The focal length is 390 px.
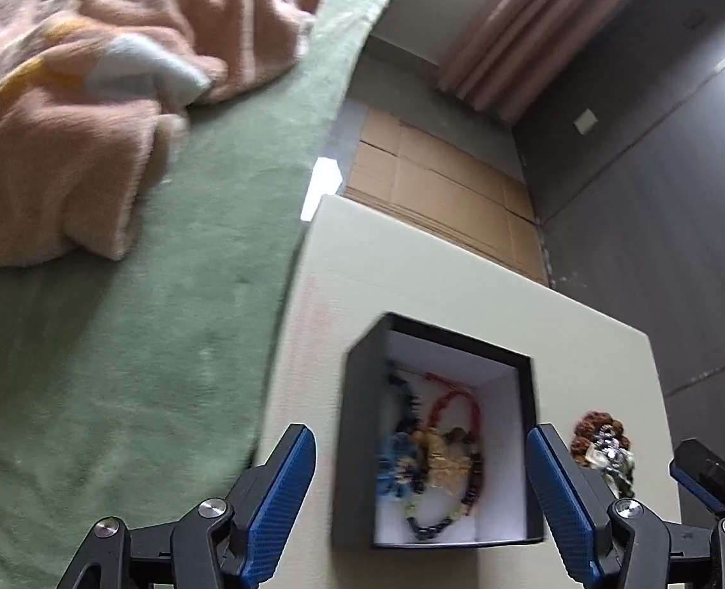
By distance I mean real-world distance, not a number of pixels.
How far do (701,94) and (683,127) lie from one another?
0.134 meters

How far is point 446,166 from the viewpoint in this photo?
49.21 inches

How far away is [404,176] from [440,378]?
96.2 cm

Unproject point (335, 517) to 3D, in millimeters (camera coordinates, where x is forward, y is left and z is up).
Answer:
(181, 18, -115)

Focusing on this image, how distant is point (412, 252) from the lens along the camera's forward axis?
31.5 centimetres

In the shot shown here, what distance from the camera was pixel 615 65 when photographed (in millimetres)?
1056

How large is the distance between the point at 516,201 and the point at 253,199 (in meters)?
1.253

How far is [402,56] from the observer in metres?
1.489

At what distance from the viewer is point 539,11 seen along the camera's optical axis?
1.090m

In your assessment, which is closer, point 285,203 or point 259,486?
point 259,486

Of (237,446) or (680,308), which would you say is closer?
(237,446)

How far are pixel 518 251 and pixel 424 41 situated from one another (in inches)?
40.53

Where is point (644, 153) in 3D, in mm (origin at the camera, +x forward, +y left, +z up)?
(869, -792, 436)

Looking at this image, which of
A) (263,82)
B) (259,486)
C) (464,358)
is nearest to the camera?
(259,486)

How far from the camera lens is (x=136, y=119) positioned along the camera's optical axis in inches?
7.36

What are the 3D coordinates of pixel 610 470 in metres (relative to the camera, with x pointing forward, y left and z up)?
(0.249, -0.199, -0.142)

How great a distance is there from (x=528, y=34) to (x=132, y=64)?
1.521 metres

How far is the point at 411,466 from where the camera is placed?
209 millimetres

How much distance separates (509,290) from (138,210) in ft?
1.022

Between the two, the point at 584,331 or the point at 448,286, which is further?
the point at 584,331

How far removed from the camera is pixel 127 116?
0.181 meters

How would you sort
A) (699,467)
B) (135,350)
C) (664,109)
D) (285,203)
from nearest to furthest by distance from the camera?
(699,467), (135,350), (285,203), (664,109)

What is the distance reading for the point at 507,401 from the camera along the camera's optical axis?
228 millimetres
